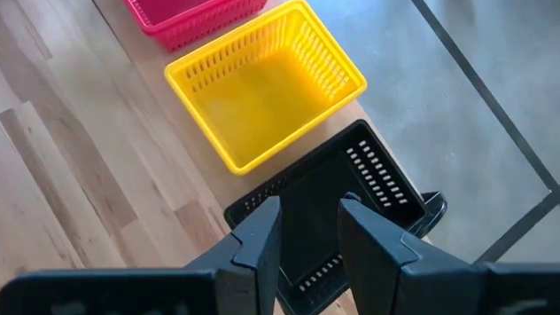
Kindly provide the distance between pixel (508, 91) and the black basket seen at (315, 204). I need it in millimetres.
1767

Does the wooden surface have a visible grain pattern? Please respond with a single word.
Yes

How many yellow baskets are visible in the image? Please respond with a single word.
One

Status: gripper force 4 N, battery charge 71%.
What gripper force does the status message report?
The reported gripper force is 4 N.

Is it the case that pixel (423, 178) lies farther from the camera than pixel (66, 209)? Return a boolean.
true

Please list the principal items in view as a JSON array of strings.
["pink basket", "yellow basket", "black basket", "wooden surface", "grey floor", "black gripper"]

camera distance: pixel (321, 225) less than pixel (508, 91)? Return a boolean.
true

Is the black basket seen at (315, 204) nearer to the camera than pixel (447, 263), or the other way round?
pixel (447, 263)

